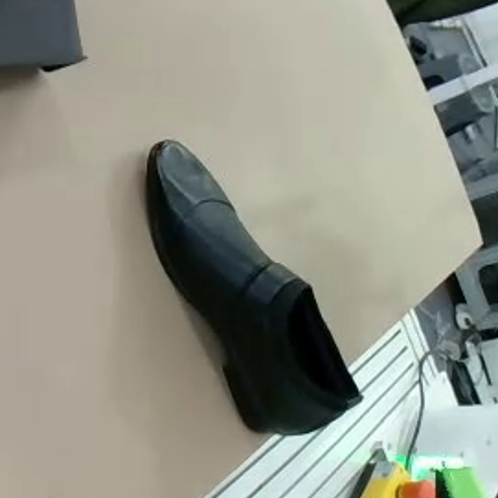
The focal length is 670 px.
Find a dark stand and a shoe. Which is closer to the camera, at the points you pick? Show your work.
Dark stand: at (19, 26), depth ~ 41.2 cm
Shoe: at (289, 381), depth ~ 52.5 cm
Comparison: 41.2 < 52.5
Answer: dark stand
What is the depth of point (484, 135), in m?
3.299
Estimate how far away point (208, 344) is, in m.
0.575
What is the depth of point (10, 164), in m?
0.467
